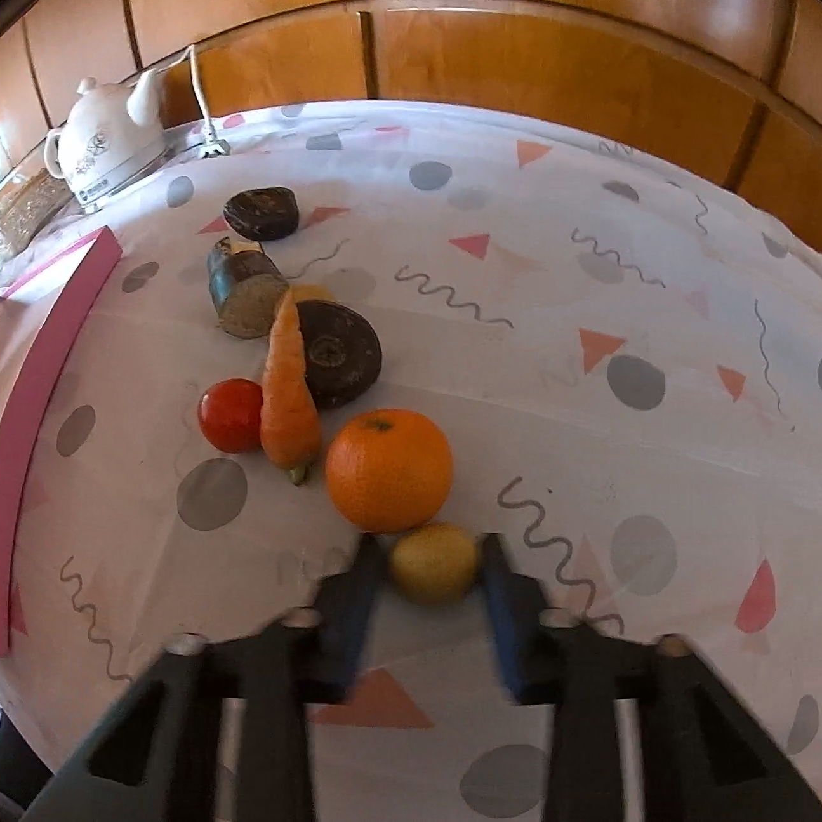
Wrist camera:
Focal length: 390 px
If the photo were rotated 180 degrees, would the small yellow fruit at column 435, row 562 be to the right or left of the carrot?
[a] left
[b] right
a
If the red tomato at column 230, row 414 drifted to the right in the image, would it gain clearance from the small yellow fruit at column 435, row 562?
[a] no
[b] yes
a
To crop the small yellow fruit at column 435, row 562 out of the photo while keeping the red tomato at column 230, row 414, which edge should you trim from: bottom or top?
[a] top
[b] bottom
b
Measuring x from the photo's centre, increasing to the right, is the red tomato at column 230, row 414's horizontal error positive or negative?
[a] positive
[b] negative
b
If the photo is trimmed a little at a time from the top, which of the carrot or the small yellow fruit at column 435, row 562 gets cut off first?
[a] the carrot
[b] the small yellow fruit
a
